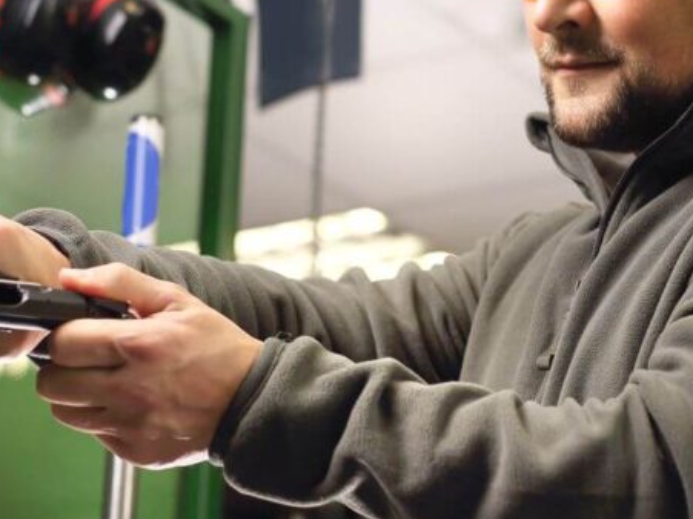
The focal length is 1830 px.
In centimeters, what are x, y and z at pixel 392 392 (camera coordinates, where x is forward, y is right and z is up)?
(117, 3, -8)

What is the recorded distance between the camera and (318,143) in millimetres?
3029

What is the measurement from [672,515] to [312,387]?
236 millimetres

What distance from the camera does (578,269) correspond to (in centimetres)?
150

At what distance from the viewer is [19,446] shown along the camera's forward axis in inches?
88.0

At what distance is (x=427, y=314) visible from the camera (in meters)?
1.67

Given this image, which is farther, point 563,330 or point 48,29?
point 48,29

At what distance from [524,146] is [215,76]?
217 cm

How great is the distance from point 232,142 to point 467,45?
1700 mm

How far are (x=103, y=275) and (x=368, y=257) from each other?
427 centimetres

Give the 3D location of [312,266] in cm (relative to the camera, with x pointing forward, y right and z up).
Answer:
(291, -5, -1)

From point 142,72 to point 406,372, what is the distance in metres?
1.23

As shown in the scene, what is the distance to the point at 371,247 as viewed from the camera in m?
5.45

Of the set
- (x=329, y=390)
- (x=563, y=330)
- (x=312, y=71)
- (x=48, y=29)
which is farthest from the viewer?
(x=312, y=71)

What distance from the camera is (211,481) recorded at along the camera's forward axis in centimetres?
246

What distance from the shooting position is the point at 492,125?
15.4 ft

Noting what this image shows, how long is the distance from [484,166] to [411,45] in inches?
29.9

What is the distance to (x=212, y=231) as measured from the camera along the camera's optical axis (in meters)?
2.57

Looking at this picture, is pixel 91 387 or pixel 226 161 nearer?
pixel 91 387

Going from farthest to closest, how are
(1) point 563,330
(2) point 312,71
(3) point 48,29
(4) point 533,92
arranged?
1. (4) point 533,92
2. (2) point 312,71
3. (3) point 48,29
4. (1) point 563,330

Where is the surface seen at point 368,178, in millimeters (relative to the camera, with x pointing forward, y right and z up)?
(5021, 59, 221)

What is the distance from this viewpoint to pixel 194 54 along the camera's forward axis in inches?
103

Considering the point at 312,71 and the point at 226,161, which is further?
the point at 312,71
